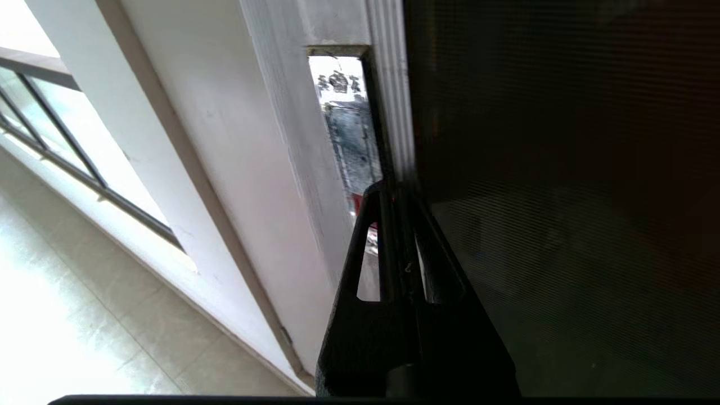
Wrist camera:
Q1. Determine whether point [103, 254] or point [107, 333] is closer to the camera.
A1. point [107, 333]

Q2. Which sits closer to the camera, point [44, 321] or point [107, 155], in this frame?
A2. point [107, 155]

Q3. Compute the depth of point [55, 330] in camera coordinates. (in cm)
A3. 199

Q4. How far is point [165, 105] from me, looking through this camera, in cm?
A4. 74

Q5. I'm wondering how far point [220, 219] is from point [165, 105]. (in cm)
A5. 30

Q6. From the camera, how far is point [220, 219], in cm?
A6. 91

